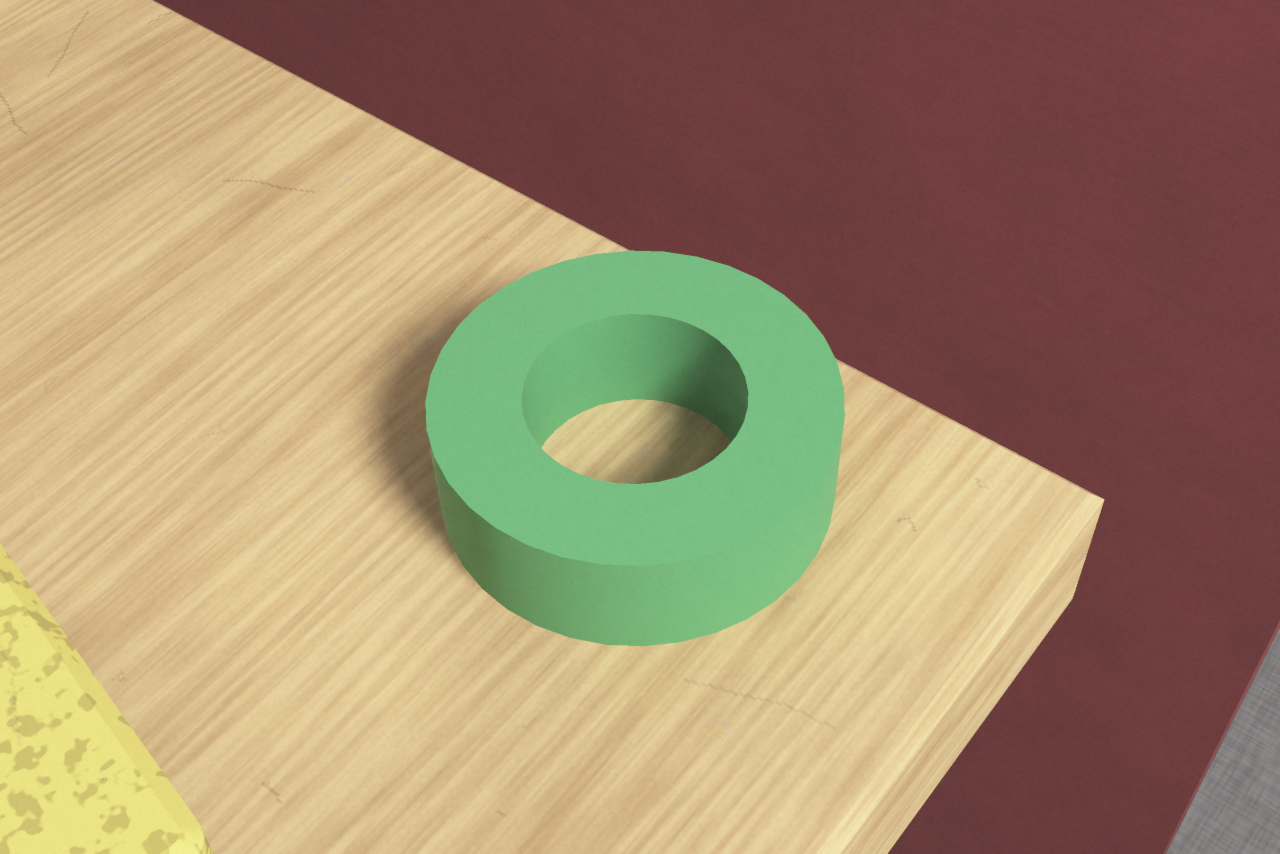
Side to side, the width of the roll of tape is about 0.056 metres.
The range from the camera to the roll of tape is 0.215 metres.
